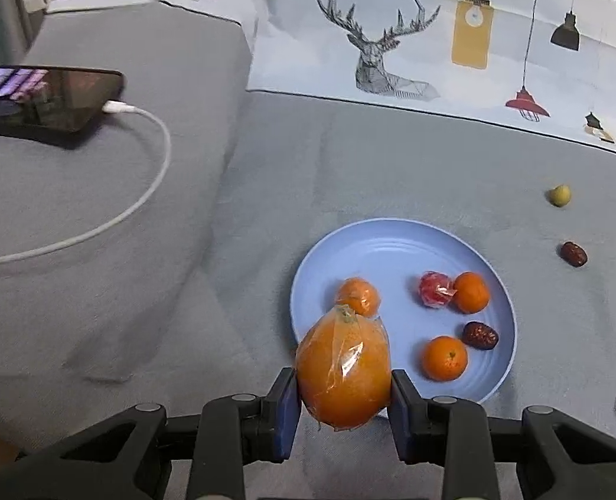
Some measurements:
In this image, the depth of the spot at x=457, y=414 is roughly 3.6 inches.
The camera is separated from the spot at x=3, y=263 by 8.2 inches.
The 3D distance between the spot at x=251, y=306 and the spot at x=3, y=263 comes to 8.5 inches.
